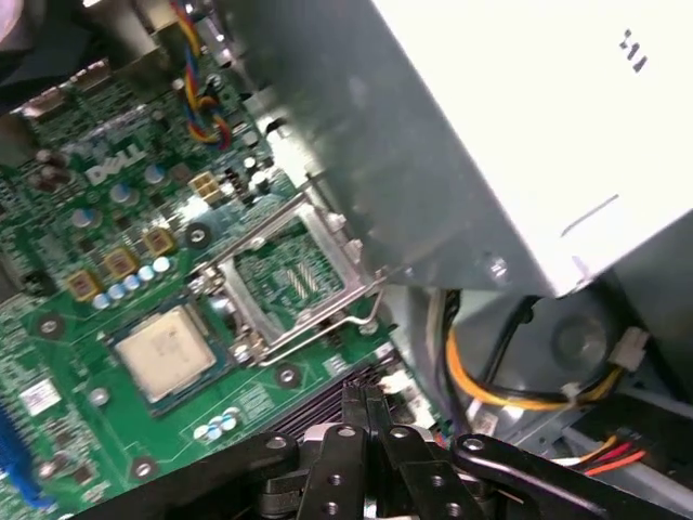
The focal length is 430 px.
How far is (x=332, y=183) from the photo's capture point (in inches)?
6.59

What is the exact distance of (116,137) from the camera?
190 mm

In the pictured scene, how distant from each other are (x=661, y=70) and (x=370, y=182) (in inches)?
2.55

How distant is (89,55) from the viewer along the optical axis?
136 mm

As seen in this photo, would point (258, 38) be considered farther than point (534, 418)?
No

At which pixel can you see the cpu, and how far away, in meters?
(166,353), 0.185 meters

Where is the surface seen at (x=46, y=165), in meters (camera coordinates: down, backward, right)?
(-0.044, -0.181, -0.127)

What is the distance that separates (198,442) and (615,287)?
0.214 meters

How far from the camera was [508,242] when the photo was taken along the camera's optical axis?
6.3 centimetres

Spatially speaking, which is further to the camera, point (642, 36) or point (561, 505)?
point (561, 505)

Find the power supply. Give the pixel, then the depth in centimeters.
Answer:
(520,130), 5.9 centimeters

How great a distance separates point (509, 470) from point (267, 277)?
130 mm

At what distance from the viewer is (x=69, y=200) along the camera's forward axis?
0.616ft

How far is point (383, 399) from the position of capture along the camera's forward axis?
0.479 feet

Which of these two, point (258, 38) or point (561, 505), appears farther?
point (258, 38)

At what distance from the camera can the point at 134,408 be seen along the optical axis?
18.8cm

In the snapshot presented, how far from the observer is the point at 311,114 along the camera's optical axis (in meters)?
0.131

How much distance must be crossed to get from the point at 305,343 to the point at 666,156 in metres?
0.158

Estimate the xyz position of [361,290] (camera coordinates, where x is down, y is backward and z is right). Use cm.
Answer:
(0.9, -17.3, 0.7)
